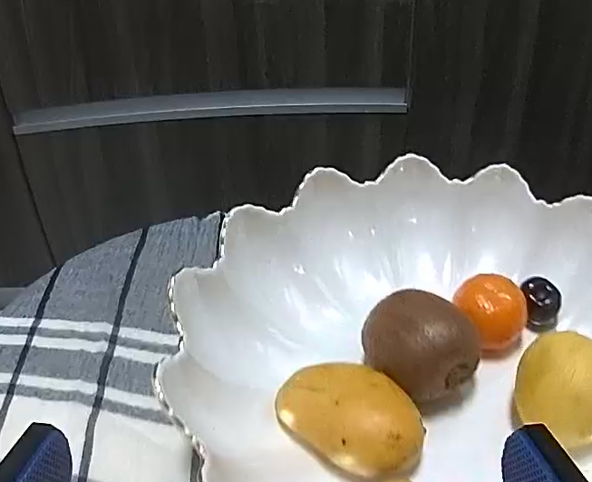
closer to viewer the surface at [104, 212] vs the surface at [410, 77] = surface at [410, 77]
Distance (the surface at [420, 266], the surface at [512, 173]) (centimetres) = 8.8
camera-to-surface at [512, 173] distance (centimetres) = 34.6
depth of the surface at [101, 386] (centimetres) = 30.4
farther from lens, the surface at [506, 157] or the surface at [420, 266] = surface at [506, 157]
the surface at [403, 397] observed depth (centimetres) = 25.1
